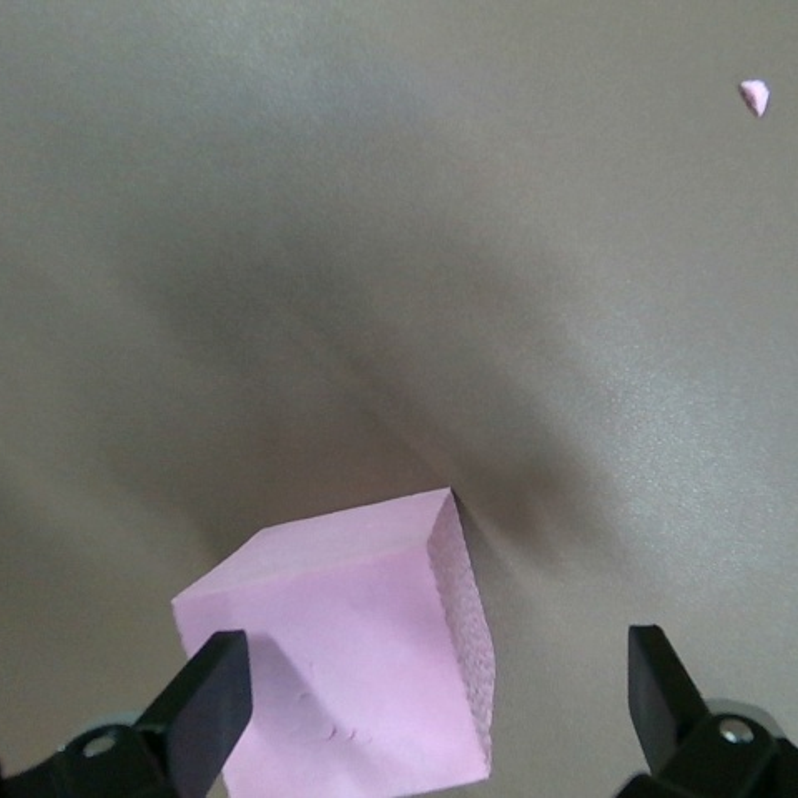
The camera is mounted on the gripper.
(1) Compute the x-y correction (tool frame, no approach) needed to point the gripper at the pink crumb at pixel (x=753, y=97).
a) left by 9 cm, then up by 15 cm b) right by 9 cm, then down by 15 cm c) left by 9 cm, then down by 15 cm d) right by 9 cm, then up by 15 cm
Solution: d) right by 9 cm, then up by 15 cm
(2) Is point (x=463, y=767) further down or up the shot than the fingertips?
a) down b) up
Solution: a) down
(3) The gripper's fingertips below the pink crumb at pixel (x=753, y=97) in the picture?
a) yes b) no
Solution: a) yes
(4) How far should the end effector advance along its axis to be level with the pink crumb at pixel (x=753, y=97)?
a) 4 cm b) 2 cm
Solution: a) 4 cm
